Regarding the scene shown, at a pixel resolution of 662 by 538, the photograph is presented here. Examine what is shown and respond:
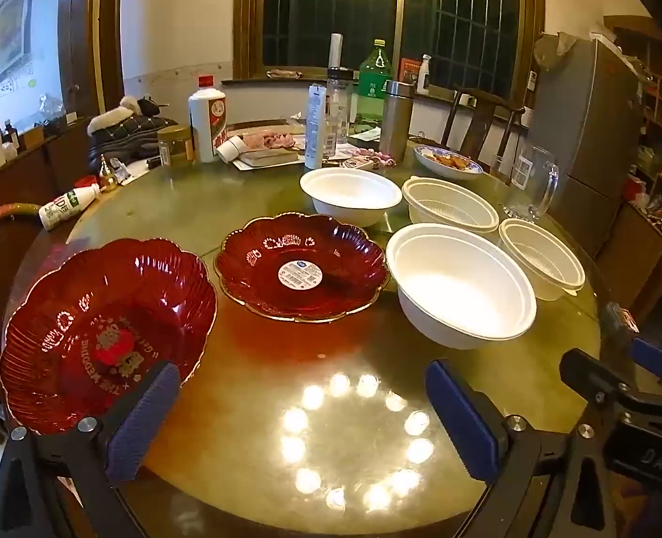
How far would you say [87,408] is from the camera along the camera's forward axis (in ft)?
0.48

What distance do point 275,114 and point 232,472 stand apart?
1.82m

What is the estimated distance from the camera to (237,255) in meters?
0.28

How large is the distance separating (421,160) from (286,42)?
1491 millimetres

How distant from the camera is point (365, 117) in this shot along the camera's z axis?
814 mm

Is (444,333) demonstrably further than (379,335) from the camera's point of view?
No

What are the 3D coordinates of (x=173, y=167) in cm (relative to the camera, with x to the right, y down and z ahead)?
(-31.3, -20.9, 50.0)

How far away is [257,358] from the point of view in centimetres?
25.2

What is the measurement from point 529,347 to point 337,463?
0.27m

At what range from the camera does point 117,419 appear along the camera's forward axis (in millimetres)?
59

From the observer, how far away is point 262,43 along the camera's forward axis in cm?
139.7

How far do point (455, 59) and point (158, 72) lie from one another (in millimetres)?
1958

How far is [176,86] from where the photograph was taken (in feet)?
4.59

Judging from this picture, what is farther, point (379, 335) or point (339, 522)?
point (379, 335)

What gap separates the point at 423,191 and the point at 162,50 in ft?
6.22

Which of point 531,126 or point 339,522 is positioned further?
point 531,126

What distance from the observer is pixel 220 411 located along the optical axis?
0.21m

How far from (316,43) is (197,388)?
1946 millimetres

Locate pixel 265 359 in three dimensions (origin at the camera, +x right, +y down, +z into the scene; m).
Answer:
(-0.059, 0.083, 0.252)

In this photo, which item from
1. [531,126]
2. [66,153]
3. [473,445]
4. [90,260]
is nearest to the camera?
[473,445]

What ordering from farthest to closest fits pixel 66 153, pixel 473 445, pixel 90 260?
pixel 66 153
pixel 90 260
pixel 473 445

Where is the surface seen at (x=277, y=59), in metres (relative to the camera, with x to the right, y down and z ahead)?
(-0.300, -1.333, 1.477)

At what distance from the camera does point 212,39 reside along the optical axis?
123.2 cm
